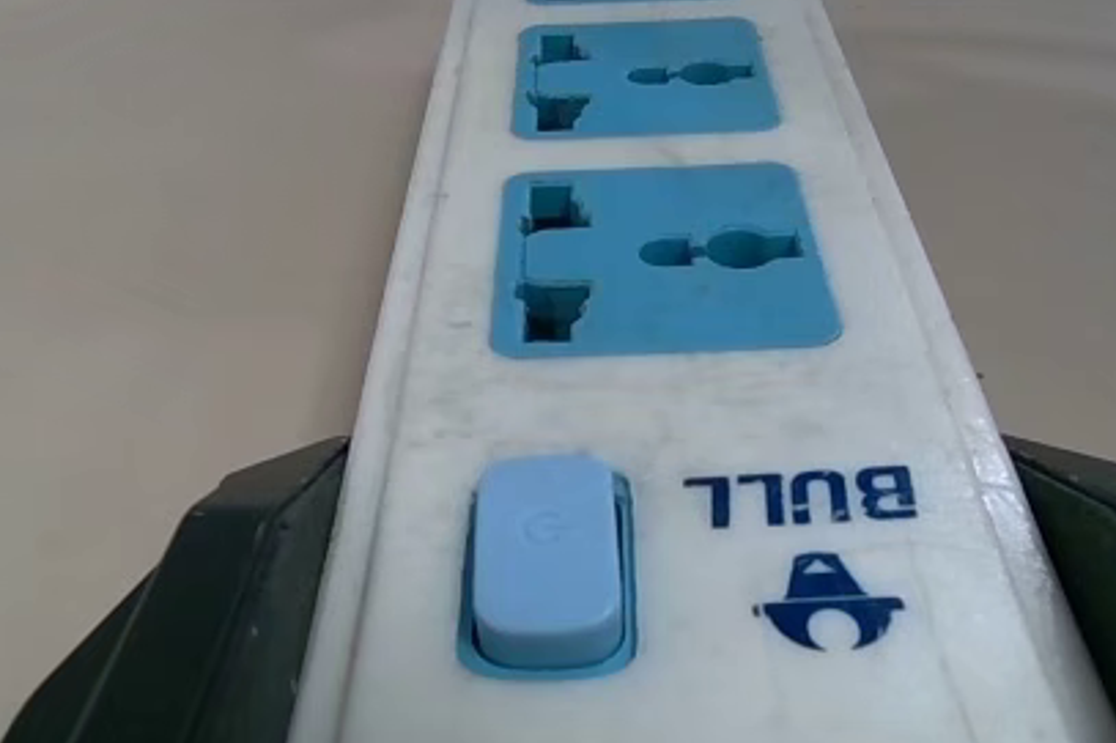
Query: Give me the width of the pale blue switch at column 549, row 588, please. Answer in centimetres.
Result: Roughly 1.0 cm
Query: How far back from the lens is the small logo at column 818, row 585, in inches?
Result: Roughly 3.1 in
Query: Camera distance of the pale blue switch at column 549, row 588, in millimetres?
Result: Roughly 75 mm
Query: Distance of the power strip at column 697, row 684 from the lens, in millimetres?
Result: Roughly 73 mm
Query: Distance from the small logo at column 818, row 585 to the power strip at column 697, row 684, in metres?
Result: Roughly 0.012 m
